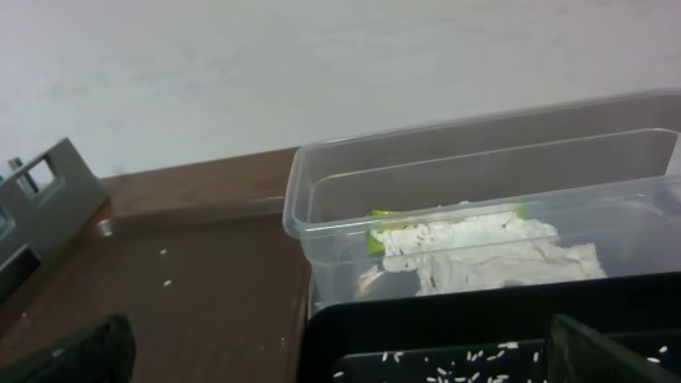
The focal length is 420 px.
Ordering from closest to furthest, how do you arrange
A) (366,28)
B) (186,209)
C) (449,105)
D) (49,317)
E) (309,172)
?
(309,172) < (49,317) < (186,209) < (366,28) < (449,105)

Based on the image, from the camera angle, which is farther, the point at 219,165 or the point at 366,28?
the point at 219,165

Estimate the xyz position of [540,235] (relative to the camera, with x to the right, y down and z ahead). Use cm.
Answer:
(12.6, 2.8, 26.3)

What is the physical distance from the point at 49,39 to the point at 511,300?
2.118 ft

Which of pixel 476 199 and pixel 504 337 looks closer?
pixel 504 337

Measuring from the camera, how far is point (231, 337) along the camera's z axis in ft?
1.05

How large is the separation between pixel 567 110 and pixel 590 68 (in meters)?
0.28

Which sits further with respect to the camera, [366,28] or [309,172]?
[366,28]

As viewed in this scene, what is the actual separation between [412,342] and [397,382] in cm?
2.9

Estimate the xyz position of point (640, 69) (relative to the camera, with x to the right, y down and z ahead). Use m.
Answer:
(0.407, -0.165, 0.568)

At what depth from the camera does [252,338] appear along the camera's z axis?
315mm

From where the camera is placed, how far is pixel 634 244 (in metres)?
0.26

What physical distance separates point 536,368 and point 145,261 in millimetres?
368

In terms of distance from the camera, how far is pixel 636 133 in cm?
35.5

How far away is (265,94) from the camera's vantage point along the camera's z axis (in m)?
0.59

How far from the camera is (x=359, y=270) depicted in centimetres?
27.0

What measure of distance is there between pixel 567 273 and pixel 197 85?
51.1 centimetres

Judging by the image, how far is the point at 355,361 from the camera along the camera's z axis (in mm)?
284

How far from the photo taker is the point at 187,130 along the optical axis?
0.62 m

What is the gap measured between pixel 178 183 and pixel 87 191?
0.382 ft

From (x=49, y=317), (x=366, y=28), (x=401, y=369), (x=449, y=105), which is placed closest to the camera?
(x=401, y=369)

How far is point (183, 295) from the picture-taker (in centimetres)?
37.1

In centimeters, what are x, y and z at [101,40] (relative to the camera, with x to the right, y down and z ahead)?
(-32.4, -20.5, 55.6)
